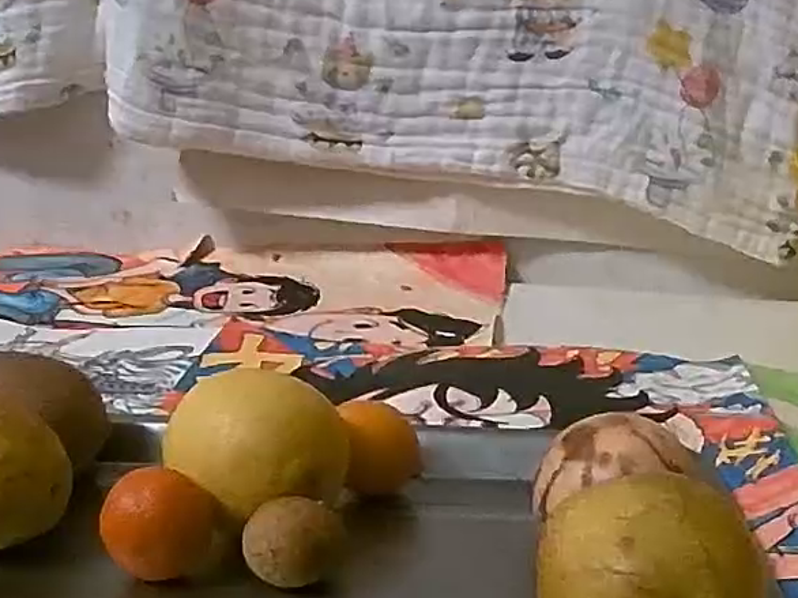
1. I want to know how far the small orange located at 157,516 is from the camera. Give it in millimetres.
About 288 millimetres.
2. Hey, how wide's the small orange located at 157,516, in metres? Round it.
Maybe 0.04 metres.
